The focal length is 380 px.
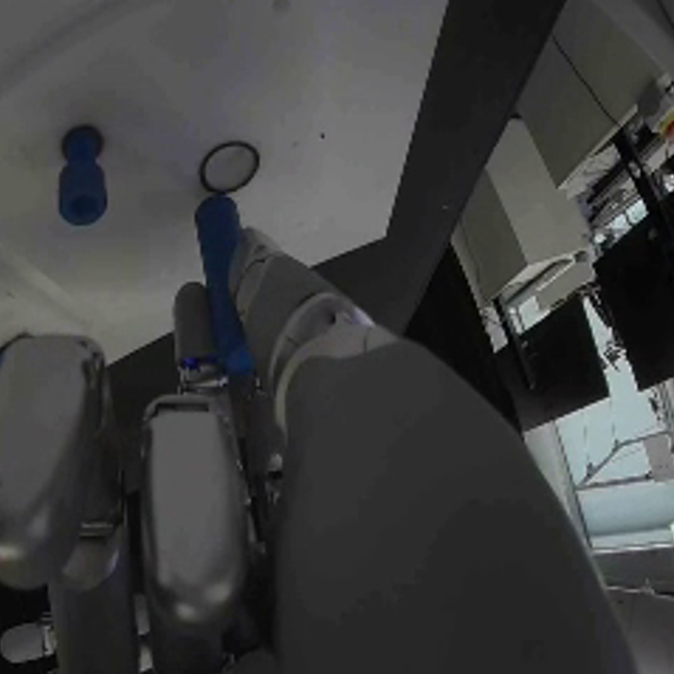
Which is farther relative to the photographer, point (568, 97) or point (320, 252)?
point (568, 97)

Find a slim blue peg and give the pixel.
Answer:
(215, 283)

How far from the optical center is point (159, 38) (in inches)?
3.24

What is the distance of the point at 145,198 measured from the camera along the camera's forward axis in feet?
0.408

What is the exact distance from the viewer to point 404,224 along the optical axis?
24.9 centimetres

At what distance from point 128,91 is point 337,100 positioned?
0.073 meters

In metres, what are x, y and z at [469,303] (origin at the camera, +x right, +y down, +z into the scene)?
(0.523, -0.116, 1.462)

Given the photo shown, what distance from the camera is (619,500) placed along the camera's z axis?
2.836m

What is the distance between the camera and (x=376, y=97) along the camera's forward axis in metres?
0.142

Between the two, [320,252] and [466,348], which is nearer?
[320,252]

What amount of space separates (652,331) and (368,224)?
1.034 meters

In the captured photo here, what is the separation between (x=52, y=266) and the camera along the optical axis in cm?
12.2

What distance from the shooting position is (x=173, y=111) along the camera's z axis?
0.103 metres

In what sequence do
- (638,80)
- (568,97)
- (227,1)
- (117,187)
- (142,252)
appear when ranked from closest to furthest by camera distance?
(227,1)
(117,187)
(142,252)
(638,80)
(568,97)

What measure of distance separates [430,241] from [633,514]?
3.793 meters

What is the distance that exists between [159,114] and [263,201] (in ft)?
0.211

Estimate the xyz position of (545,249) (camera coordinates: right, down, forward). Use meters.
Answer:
(0.800, -0.293, 1.345)

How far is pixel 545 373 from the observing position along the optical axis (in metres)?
1.433
